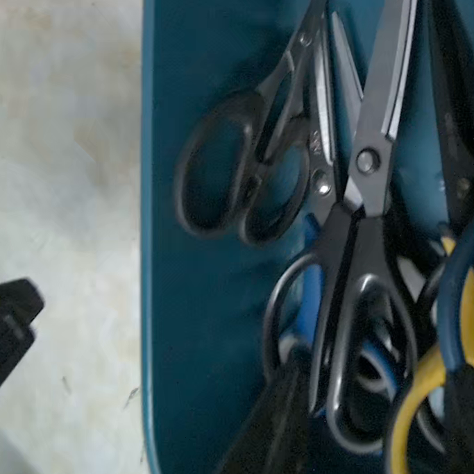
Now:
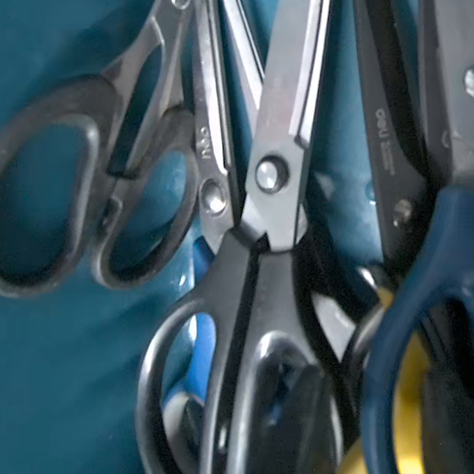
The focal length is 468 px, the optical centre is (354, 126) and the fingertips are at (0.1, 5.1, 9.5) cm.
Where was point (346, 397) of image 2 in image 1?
[421, 327]
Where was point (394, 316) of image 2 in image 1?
[457, 254]
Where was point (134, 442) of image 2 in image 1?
[254, 370]
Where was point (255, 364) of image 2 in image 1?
[353, 298]
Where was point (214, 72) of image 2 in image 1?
[325, 91]
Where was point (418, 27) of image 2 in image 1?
out of view
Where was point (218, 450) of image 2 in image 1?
[324, 366]
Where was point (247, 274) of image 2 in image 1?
[348, 233]
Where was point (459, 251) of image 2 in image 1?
out of view
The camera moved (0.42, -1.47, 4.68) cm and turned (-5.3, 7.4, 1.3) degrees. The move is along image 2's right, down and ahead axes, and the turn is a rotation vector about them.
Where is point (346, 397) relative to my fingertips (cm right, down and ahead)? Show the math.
Same point in image 1: (421, 327)
Lens distortion: small
Corrected for the turn = (421, 327) rotated by (5.3, -7.4, -1.3) degrees = (363, 275)
Parallax in y = 275 - 397 = -122 px
Pixels from centre = 275 - 126 = 149 px
Depth = (focal length × move down - pixels from centre × move ahead) / parallax = (468 × (-1.47) - 149 × 4.68) / (-122) = (-687.96 - 697.32) / (-122) = -1385.28 / (-122) = 11.4 cm
Right of the camera ≈ -0.2 cm
Down from the camera ≈ 6.2 cm
Offset = (right, down, depth) - fingertips = (-0.2, 6.2, 11.4) - (0.1, 5.1, 9.5) = (-0.3, 1.1, 1.9) cm
Between the fingers? maybe
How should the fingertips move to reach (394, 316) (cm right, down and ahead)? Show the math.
Same point in image 1: (457, 254)
Lens distortion: small
Corrected for the turn = (457, 254) rotated by (5.3, -7.4, -1.3) degrees = (396, 205)
Parallax in y = 205 - 316 = -111 px
Pixels from centre = 205 - 126 = 79 px
Depth = (focal length × move down - pixels from centre × move ahead) / parallax = (468 × (-1.47) - 79 × 4.68) / (-111) = (-687.96 - 369.72) / (-111) = -1057.68 / (-111) = 9.5 cm
Right of the camera ≈ 0.8 cm
Down from the camera ≈ 3.6 cm
Offset = (right, down, depth) - fingertips = (0.8, 3.6, 9.5) - (0.1, 5.1, 9.5) = (0.7, -1.5, 0.0) cm
Between the fingers? maybe
